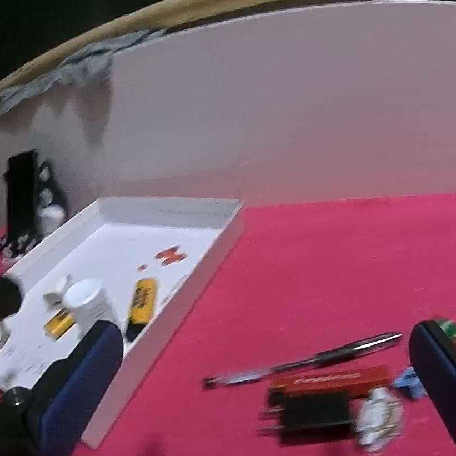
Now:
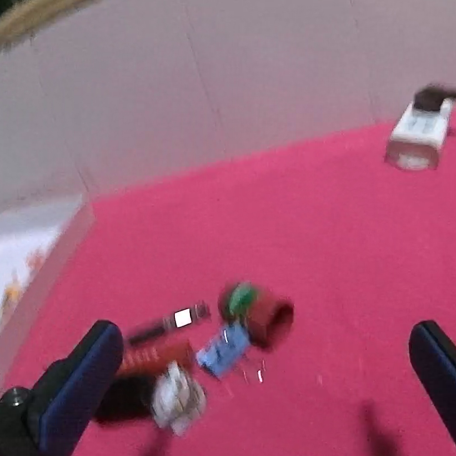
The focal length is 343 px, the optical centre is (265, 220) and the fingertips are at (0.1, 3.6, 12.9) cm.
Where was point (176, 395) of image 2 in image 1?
[382, 415]
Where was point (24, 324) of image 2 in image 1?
[175, 320]
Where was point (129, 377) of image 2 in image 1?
[317, 393]
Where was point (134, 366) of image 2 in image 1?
[324, 384]
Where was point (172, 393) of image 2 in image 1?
[378, 413]
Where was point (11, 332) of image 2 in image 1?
[161, 325]
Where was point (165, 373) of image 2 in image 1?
[368, 394]
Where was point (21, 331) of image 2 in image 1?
[171, 326]
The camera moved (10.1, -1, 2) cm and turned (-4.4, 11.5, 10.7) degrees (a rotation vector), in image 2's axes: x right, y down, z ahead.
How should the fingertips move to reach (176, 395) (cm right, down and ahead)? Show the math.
Same point in image 1: (382, 415)
Lens distortion: too large to triangulate
Depth by eye ≈ 16.6 cm
Right of the camera ≈ -4.9 cm
Down from the camera ≈ 9.6 cm
Offset = (right, down, depth) - fingertips = (-4.9, 9.6, 16.6) - (0.1, 3.6, 12.9) = (-5.0, 6.0, 3.7) cm
Between the fingers? no
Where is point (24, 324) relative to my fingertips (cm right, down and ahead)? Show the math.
Same point in image 1: (175, 320)
Lens distortion: too large to triangulate
Depth by eye ≈ 24.1 cm
Right of the camera ≈ -21.7 cm
Down from the camera ≈ 9.4 cm
Offset = (right, down, depth) - fingertips = (-21.7, 9.4, 24.1) - (0.1, 3.6, 12.9) = (-21.8, 5.8, 11.2) cm
Between the fingers? no
